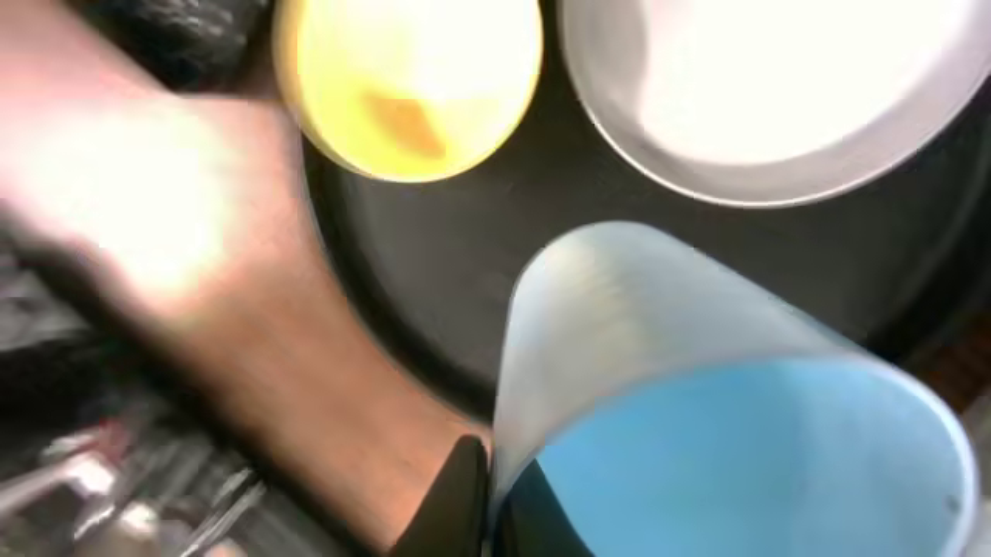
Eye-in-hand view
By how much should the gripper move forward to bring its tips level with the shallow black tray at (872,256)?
0.166 metres

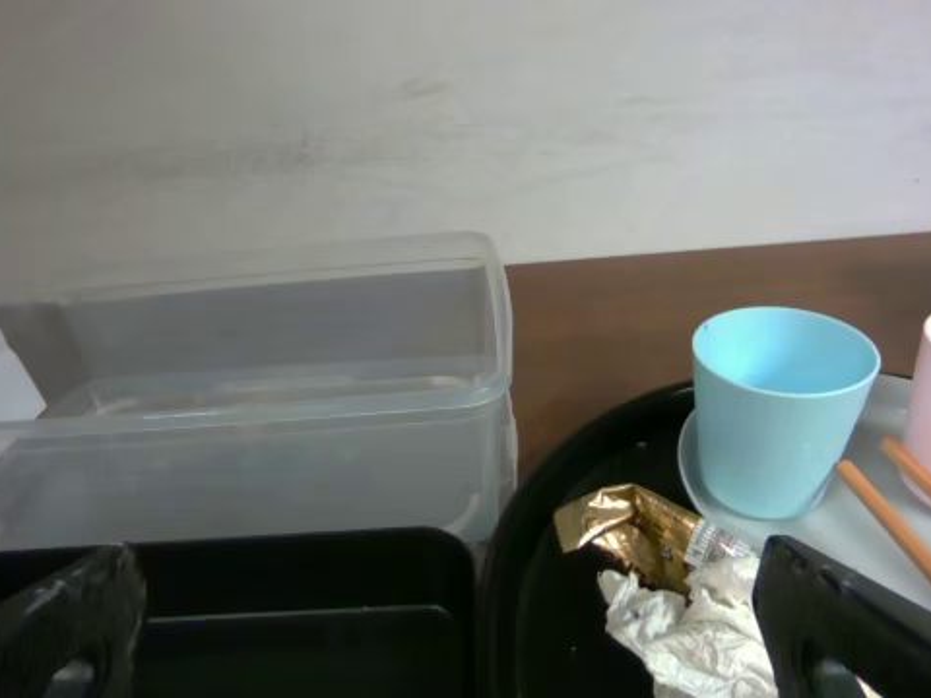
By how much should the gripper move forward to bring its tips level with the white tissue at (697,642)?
0.074 metres

